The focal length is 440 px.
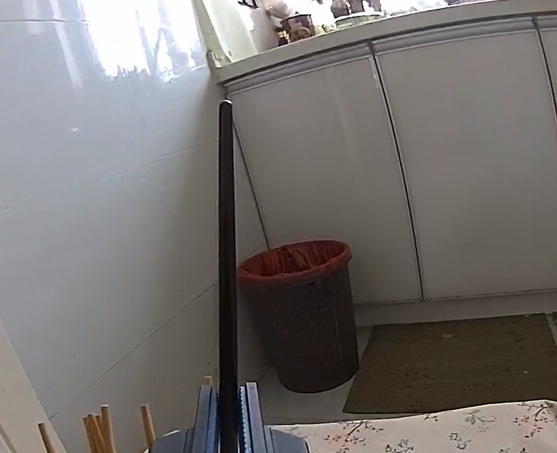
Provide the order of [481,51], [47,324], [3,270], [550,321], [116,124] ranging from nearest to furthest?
[3,270] < [47,324] < [116,124] < [481,51] < [550,321]

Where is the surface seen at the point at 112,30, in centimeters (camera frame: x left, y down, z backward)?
(31.0, -39.6, -77.1)

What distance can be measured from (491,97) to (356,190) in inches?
15.95

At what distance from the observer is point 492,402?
0.768 meters

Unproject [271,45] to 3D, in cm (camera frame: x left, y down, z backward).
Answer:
(1.1, -63.2, -145.4)

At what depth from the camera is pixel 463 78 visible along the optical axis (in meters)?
0.907

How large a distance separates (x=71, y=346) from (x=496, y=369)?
2.784 feet

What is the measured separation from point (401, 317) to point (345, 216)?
0.312 metres

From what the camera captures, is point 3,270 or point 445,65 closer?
point 3,270

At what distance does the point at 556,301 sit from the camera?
0.969m

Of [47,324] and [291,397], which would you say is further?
[291,397]

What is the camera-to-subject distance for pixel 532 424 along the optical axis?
1.154 ft

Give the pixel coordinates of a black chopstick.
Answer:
[227,247]

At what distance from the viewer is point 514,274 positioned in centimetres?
98.9

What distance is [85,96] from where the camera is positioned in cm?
69.2

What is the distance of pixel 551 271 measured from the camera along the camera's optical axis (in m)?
0.947

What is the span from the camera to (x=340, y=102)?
1029 mm

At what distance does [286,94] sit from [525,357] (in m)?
0.838
